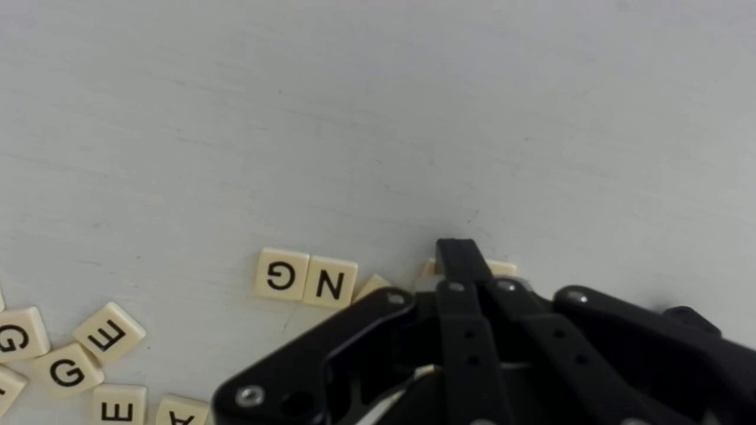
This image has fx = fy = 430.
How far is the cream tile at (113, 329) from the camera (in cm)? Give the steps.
Actual size: about 2.0 cm
Opposite edges: (91, 352), (128, 315)
Apparent size = sqrt((128 - 91)^2 + (352 - 315)^2) = 52 px
Distance from the camera = focal length * actual size / apparent size = 430 * 2.0 / 52 = 16.5 cm
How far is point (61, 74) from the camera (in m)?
0.14
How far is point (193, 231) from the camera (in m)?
0.16
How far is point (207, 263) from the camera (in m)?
0.17
